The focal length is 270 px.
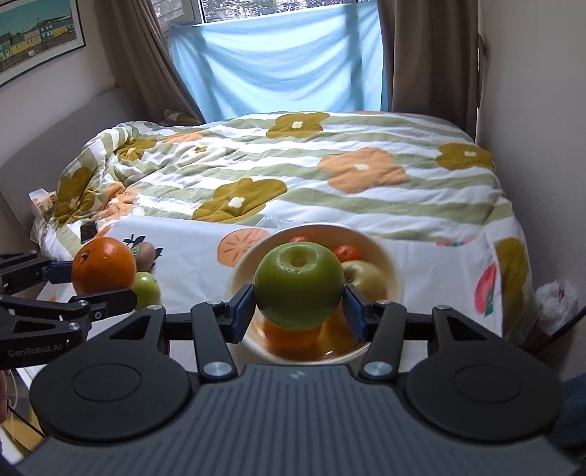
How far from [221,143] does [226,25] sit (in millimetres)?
824

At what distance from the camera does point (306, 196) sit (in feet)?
2.54

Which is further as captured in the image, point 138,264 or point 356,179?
point 356,179

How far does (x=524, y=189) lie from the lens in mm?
727

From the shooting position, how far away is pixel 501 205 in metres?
0.59

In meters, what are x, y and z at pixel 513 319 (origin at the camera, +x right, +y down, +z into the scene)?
(0.477, 0.205, 0.431)

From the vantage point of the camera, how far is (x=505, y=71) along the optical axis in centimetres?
71.5

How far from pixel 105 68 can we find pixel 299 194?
1.68m

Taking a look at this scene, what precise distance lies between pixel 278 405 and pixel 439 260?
34.4 centimetres

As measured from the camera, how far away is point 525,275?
44.8 centimetres

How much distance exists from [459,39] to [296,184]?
3.598ft

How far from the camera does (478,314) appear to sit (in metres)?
0.25

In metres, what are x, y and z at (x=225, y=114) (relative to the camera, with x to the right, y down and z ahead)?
(-0.464, -0.732, 1.652)

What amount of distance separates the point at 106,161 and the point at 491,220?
1.49 metres

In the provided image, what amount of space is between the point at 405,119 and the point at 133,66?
5.555ft

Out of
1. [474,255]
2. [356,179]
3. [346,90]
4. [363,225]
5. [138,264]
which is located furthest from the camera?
[346,90]

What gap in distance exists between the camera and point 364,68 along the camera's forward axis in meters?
1.31

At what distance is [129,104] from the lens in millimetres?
1473

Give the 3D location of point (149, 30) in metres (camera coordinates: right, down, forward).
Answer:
(-0.892, -1.196, 1.161)

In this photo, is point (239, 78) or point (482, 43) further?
point (239, 78)

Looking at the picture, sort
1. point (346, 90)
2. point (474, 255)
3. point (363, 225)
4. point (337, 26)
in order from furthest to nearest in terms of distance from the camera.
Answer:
point (346, 90) → point (337, 26) → point (363, 225) → point (474, 255)

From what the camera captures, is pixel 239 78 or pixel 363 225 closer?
pixel 363 225

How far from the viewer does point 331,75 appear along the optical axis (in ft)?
4.51
